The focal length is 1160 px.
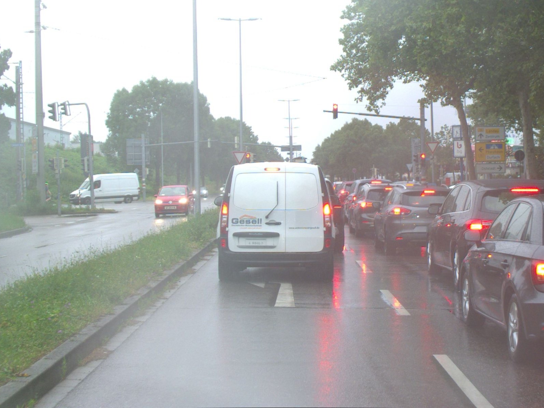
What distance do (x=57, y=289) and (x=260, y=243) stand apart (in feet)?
14.9

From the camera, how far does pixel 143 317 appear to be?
42.3 ft

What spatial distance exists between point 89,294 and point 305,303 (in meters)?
4.89

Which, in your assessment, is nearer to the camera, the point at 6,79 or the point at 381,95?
the point at 6,79

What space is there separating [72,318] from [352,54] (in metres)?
52.4

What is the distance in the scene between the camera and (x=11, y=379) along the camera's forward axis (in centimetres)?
794

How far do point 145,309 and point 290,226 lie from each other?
435 cm

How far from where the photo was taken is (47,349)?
942 cm

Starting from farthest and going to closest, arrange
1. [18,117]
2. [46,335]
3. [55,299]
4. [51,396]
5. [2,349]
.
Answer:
[18,117]
[55,299]
[46,335]
[2,349]
[51,396]

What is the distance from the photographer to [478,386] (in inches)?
351

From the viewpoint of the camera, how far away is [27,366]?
8353 mm

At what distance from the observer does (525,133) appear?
5505 centimetres

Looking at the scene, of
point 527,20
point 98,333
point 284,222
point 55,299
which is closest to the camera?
point 98,333

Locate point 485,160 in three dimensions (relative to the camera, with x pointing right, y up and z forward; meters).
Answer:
(10.09, 2.06, 55.05)

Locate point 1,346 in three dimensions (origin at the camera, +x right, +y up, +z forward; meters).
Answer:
(-2.05, -1.07, 8.84)

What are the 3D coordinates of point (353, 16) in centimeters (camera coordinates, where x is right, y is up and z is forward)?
(428, 974, 6090)

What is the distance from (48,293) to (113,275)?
2064 millimetres

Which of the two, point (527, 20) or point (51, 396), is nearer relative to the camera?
point (51, 396)

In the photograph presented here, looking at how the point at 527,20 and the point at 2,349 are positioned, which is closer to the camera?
the point at 2,349

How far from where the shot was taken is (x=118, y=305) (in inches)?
493

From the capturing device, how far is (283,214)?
17038 millimetres

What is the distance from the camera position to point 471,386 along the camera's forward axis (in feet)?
28.6

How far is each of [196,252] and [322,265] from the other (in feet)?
12.6
